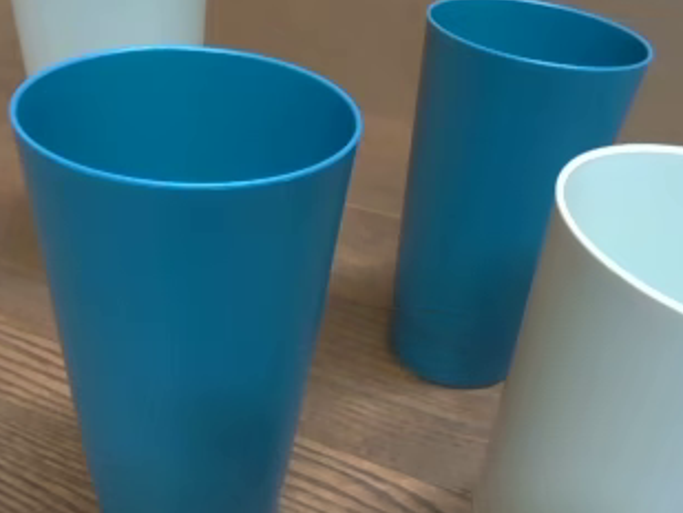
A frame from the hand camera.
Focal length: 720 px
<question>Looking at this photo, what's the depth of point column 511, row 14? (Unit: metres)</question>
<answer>About 0.325 m from the camera.</answer>
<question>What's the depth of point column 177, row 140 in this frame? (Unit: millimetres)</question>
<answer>That's 236 mm.</answer>
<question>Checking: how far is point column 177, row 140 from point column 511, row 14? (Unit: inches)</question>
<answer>That's roughly 6.8 in.</answer>
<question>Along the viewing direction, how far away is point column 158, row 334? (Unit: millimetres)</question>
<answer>It's roughly 178 mm from the lens.</answer>
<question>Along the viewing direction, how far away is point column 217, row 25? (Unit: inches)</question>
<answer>25.5 in, roughly.</answer>
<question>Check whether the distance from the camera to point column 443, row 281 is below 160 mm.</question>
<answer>No.</answer>
